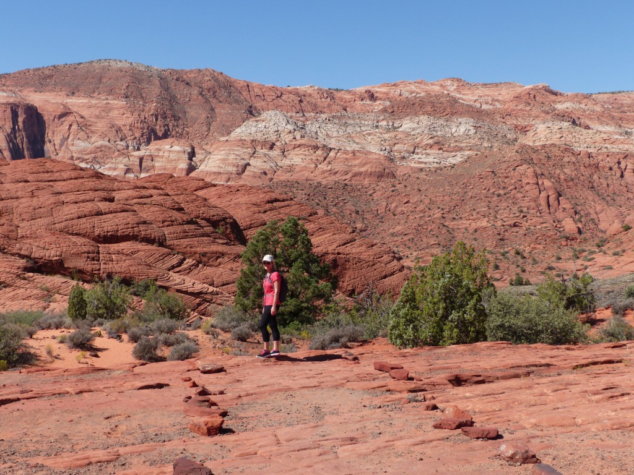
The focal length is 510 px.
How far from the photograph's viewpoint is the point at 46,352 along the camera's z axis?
1126 centimetres

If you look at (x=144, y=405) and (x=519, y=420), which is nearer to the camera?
(x=519, y=420)

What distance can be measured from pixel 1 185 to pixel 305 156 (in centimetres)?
5403

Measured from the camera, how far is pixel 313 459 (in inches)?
158

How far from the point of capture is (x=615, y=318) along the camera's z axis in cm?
2064

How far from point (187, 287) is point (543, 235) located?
41673mm

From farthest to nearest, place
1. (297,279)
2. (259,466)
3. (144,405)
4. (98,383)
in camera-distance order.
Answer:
(297,279), (98,383), (144,405), (259,466)

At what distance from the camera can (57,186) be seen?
2958cm

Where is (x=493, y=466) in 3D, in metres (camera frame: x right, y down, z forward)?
(1.32, 1.71, 3.84)

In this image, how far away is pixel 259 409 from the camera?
5.66 meters

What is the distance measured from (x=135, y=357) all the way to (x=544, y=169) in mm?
66711

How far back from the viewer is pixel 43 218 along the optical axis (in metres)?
26.2

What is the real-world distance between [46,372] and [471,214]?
56384 mm

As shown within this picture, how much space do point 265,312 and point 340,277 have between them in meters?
26.2

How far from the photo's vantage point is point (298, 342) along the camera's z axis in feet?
52.8

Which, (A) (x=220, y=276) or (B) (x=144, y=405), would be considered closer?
(B) (x=144, y=405)

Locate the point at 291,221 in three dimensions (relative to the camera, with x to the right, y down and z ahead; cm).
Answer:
(-103, -65, 2109)

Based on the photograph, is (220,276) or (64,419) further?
(220,276)

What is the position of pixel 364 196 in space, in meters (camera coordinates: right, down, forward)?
(6.37, -5.46, 69.06)

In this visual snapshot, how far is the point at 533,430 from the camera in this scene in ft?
15.3

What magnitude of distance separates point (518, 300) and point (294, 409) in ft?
31.4

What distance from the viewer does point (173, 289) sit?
77.4 feet

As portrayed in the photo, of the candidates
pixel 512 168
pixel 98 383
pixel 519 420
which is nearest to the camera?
pixel 519 420
